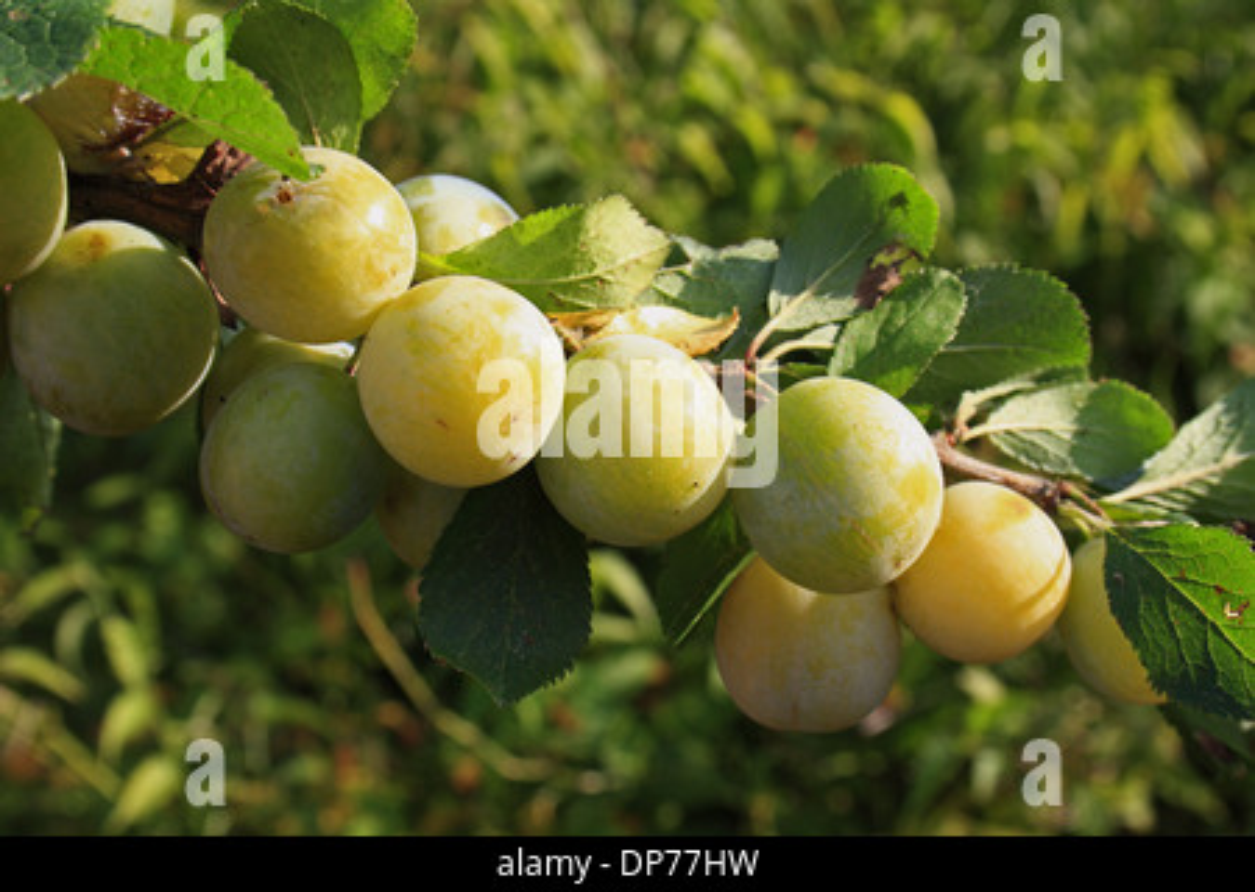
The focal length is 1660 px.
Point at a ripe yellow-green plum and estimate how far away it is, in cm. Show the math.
Location: (843, 486)
Endpoints: (832, 592), (854, 380)
Size in pixels = √((854 − 832)² + (592 − 380)²) = 213 px
Real size ≈ 3.2 cm
Depth = focal length × real size ÷ size in pixels = 1660 × 3.2 ÷ 213 = 24.9 cm
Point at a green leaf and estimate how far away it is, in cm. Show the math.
Location: (570, 257)
Endpoints: (425, 263), (667, 252)
Size in pixels = √((667 − 425)² + (263 − 252)²) = 242 px
Real size ≈ 3.7 cm
Depth = focal length × real size ÷ size in pixels = 1660 × 3.7 ÷ 242 = 25.4 cm
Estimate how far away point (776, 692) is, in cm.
28.0
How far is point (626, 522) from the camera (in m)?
0.245
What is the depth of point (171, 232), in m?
0.264
